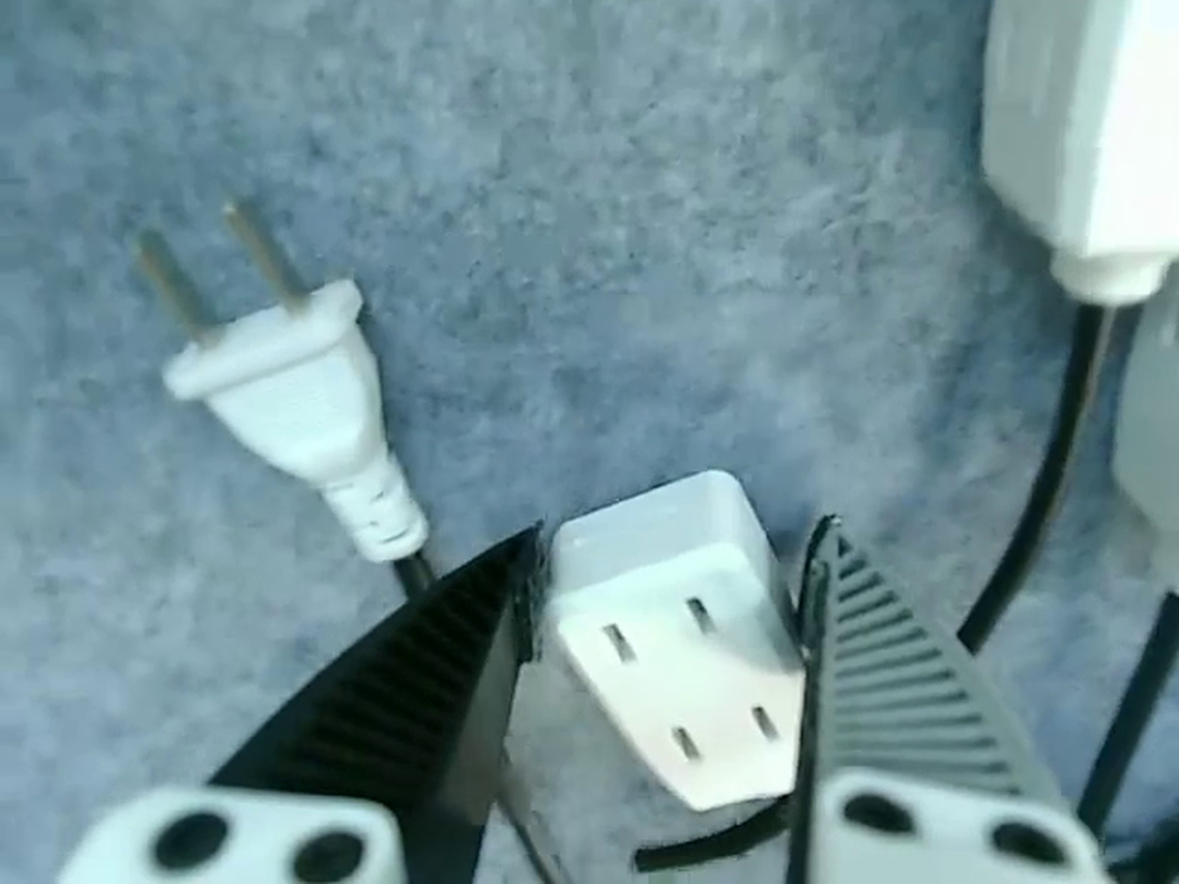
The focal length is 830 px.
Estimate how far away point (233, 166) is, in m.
0.100
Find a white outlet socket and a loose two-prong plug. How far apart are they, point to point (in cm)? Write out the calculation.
White outlet socket: pixel (686, 643), depth ≈ 12.1 cm
Loose two-prong plug: pixel (279, 389), depth ≈ 10.9 cm
Offset in the image plane ≈ 6.6 cm
Depth offset = 12.1 - 10.9 = 1.2 cm
Total distance = √(offset in the image plane² + depth offset²) = √(6.6² + 1.2²) = 6.7 cm
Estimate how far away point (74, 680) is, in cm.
15.1
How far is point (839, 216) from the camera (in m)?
0.102
